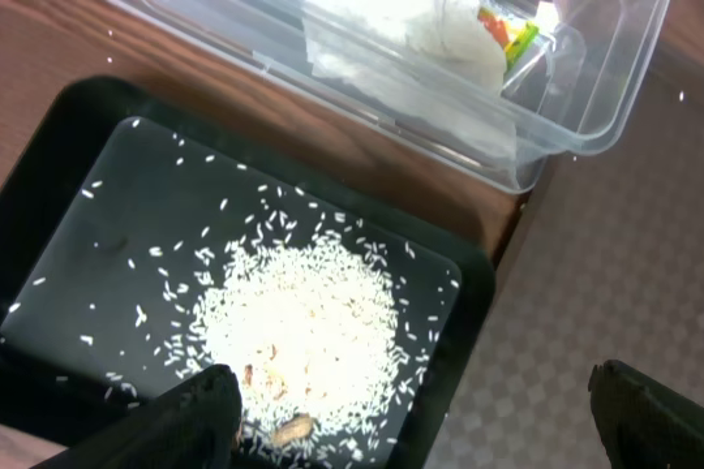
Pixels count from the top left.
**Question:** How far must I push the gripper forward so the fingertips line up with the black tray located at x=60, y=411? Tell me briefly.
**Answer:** The axial distance from the jaws to the black tray located at x=60, y=411 is 4.0in.

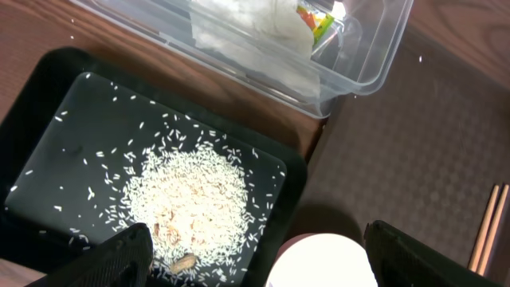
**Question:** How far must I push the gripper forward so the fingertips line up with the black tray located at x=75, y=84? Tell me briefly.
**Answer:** The axial distance from the jaws to the black tray located at x=75, y=84 is 7.8in.

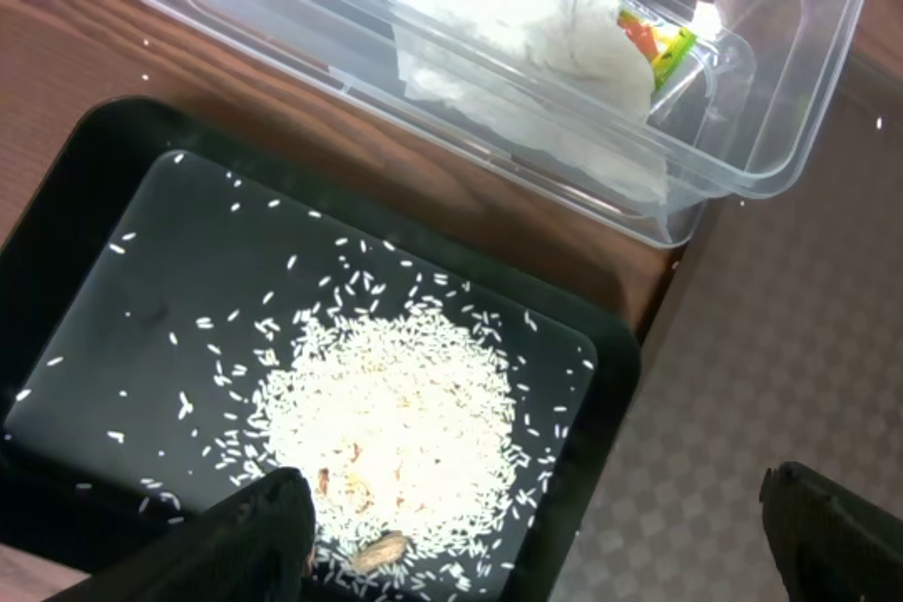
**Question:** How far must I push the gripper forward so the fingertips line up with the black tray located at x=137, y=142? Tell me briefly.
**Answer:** The axial distance from the jaws to the black tray located at x=137, y=142 is 7.5in.

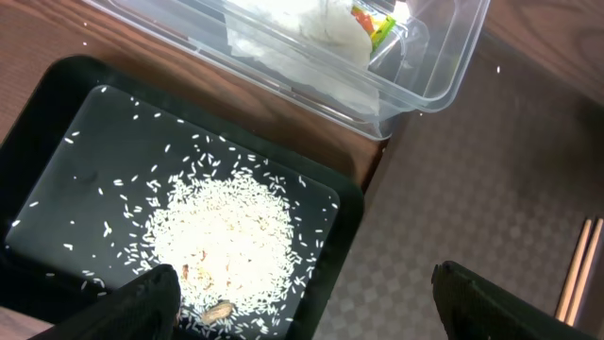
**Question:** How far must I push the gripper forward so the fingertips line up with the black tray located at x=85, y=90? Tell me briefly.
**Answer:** The axial distance from the jaws to the black tray located at x=85, y=90 is 7.8in.

